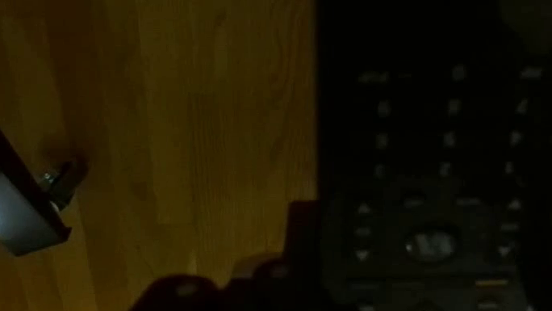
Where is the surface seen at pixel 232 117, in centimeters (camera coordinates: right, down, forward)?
(-5.9, -5.3, 83.1)

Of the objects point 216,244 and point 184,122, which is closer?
point 184,122

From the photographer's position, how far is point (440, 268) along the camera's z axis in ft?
0.50

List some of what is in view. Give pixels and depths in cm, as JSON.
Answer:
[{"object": "remote", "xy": [454, 26], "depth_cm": 12.0}]

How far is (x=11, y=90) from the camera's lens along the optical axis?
2.666ft

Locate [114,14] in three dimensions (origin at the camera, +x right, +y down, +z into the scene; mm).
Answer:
(-202, -177, 760)

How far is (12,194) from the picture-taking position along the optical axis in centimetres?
72.3

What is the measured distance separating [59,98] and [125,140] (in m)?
0.10

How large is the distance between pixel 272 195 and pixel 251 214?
4.7cm

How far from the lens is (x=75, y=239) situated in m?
0.93

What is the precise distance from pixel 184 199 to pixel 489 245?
77.7cm

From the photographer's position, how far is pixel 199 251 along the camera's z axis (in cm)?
94.8

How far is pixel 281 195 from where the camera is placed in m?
0.90

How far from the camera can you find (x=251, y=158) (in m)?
0.87

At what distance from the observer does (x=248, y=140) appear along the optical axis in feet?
2.79

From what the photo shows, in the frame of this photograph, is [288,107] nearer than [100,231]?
Yes

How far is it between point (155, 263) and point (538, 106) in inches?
34.89

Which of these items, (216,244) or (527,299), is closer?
(527,299)
